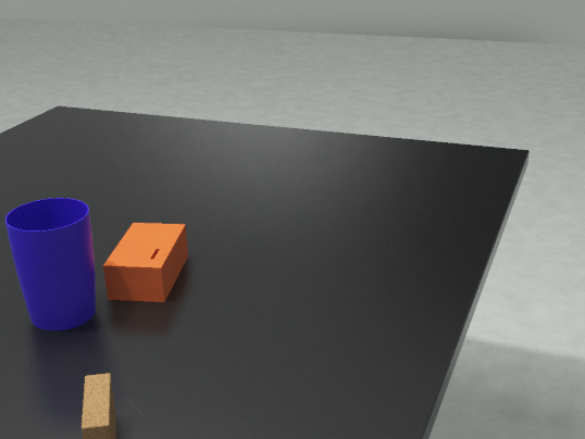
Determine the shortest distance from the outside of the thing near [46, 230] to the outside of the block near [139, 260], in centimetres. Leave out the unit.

1.5

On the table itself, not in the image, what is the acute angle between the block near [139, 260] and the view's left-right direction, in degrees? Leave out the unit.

83

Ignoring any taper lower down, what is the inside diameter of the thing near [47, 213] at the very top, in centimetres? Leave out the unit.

9.8

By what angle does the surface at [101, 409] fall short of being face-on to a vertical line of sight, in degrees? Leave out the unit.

0

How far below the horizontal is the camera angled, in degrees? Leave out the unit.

24

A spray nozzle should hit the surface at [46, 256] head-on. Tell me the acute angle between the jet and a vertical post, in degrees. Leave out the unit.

88

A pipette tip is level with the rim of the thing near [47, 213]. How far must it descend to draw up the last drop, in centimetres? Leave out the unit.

13.8

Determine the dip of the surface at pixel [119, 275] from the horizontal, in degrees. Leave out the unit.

90

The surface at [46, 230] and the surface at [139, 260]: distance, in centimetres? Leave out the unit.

15.6

